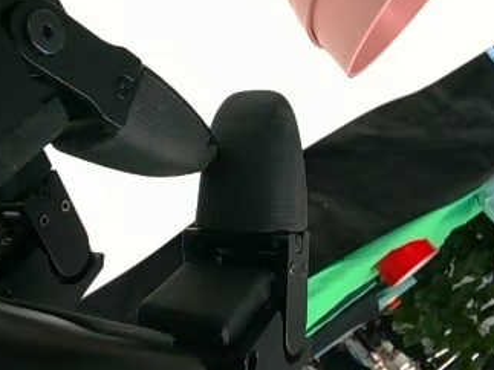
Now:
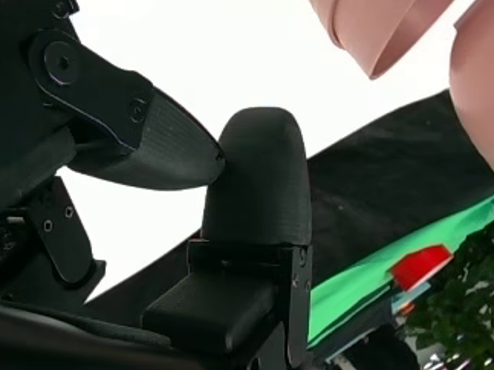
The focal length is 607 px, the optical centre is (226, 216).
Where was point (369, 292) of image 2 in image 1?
[355, 288]
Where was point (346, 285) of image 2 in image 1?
[332, 281]
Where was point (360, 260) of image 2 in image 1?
[346, 256]
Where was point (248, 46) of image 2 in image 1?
[230, 46]
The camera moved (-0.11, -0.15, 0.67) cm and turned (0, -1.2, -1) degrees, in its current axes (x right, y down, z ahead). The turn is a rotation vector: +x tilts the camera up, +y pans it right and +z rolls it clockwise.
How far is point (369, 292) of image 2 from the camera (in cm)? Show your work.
In image 1: (355, 288)
Lens distortion: small
Without the rotation = (355, 288) rotated by (0, 1.2, 1) degrees = (367, 291)
Parallax in x = 367 − 369 = -2 px, too small to triangulate
Depth by eye ≈ 97.7 cm
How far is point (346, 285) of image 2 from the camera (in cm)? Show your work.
In image 1: (332, 281)
Lens distortion: small
Without the rotation = (332, 281) rotated by (0, 1.2, 1) degrees = (344, 283)
Parallax in x = 344 − 346 = -2 px, too small to triangulate
Depth by eye ≈ 89.0 cm
